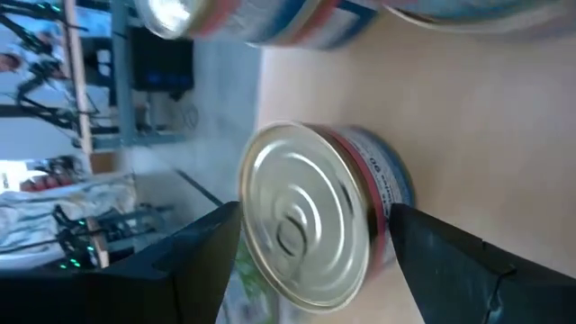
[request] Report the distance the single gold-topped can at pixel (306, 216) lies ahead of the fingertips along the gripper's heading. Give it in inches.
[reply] 0.5 in.
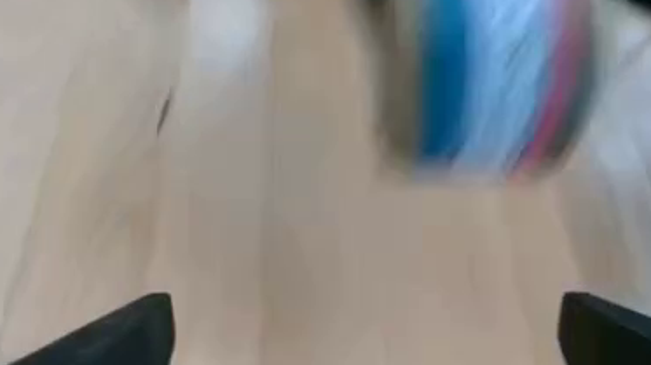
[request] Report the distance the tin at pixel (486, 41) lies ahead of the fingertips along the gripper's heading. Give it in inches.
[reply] 1.4 in.
